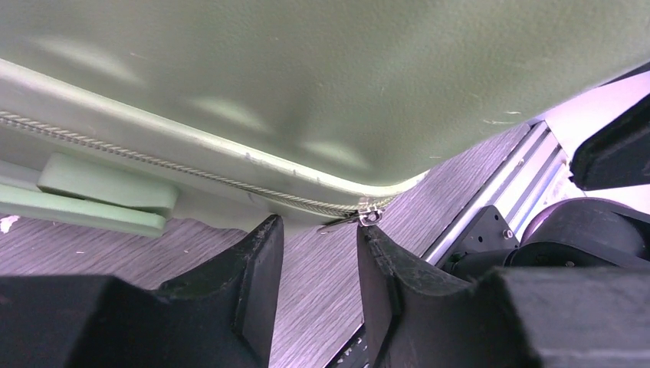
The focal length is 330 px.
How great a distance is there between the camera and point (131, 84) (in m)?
0.07

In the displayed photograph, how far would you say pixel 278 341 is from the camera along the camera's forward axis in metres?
0.23

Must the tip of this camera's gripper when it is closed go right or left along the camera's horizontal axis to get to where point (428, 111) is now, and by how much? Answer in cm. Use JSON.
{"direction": "right", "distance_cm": 2.4}

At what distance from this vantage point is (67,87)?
0.07 metres

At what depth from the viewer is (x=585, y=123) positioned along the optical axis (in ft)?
1.45

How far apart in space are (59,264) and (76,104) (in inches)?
6.02

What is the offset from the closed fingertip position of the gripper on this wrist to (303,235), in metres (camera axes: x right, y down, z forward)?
(-0.013, 0.020, 0.106)

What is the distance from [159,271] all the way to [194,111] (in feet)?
0.53

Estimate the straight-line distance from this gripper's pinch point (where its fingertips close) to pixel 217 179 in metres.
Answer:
0.06

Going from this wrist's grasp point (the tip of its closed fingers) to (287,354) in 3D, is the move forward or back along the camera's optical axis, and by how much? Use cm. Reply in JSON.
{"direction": "forward", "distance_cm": 7.6}

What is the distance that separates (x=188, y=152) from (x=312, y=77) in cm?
4.4

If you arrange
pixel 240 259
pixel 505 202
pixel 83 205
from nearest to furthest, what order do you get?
pixel 240 259 < pixel 83 205 < pixel 505 202

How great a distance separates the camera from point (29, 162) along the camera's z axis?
0.423 ft

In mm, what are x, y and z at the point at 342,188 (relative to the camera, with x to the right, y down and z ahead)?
(5, 1, 101)

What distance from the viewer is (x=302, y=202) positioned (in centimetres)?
11.2

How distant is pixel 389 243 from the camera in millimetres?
110

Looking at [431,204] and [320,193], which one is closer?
[320,193]

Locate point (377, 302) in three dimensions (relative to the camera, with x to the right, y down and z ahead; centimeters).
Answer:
(1.4, 3.1, 8.9)

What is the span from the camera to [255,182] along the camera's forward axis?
102mm

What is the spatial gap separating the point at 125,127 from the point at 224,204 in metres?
0.07

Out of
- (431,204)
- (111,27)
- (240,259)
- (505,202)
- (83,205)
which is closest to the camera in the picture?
(111,27)

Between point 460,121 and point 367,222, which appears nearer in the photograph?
point 460,121

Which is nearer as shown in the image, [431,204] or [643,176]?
[643,176]

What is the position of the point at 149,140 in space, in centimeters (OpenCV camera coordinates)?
(-4.6, -1.2, 8.6)

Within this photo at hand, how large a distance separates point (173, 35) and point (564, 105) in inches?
21.07

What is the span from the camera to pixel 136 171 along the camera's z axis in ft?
0.38

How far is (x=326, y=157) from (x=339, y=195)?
19 millimetres
